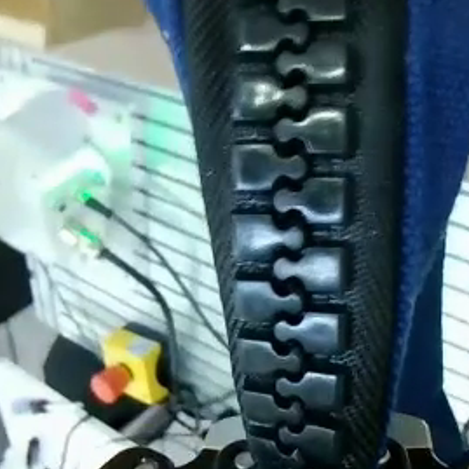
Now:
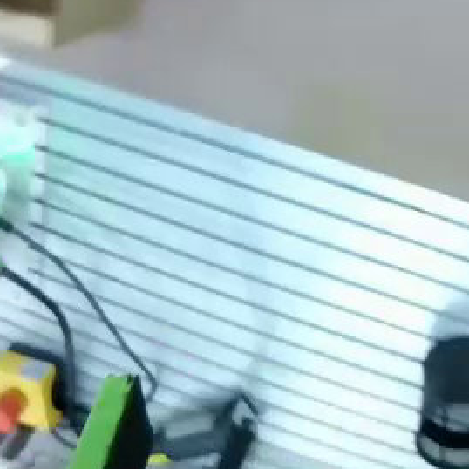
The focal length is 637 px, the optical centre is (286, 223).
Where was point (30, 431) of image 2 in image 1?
[140, 405]
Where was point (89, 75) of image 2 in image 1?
[124, 71]
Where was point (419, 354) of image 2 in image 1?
out of view
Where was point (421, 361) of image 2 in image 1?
out of view
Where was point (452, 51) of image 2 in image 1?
hidden
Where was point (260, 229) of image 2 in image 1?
hidden
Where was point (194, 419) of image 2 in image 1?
hidden
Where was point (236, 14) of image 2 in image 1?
hidden
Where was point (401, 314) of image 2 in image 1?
out of view
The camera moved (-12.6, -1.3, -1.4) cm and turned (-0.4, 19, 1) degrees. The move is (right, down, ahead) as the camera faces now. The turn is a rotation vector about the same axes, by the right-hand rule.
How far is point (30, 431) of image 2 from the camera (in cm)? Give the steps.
Match in image 1: (140, 405)
Lens distortion: too large to triangulate
Depth: about 70.2 cm
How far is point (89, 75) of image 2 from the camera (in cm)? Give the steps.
Match in image 1: (124, 71)
Lens distortion: too large to triangulate
Depth: about 38.4 cm
